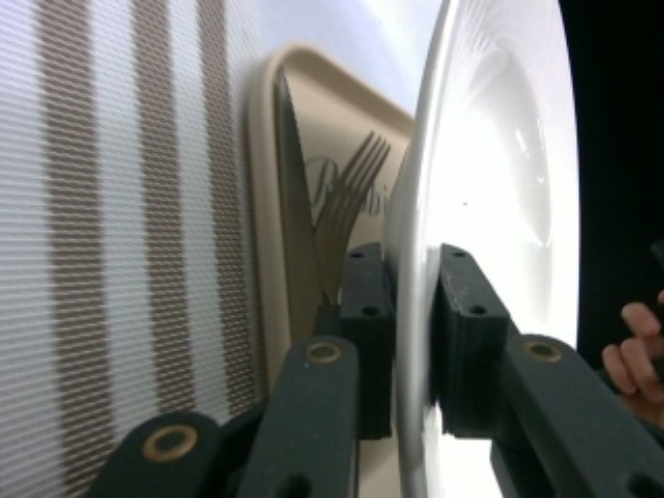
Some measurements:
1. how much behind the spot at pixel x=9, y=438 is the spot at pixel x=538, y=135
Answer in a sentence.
In this image, the spot at pixel x=538, y=135 is behind the spot at pixel x=9, y=438 by roughly 105mm.
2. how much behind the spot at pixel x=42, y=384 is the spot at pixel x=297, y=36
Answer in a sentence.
In this image, the spot at pixel x=297, y=36 is behind the spot at pixel x=42, y=384 by roughly 94mm.
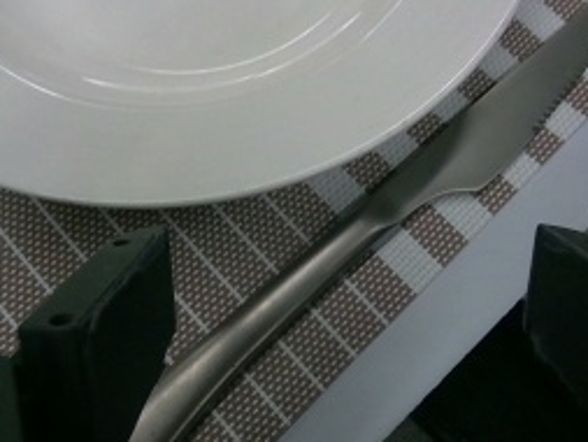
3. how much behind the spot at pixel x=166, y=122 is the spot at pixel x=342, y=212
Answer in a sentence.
In this image, the spot at pixel x=342, y=212 is behind the spot at pixel x=166, y=122 by roughly 21mm.
